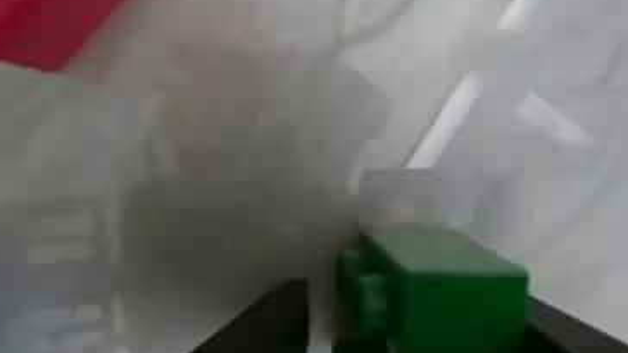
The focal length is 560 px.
distance from fingertips to the green block - 1.3 in
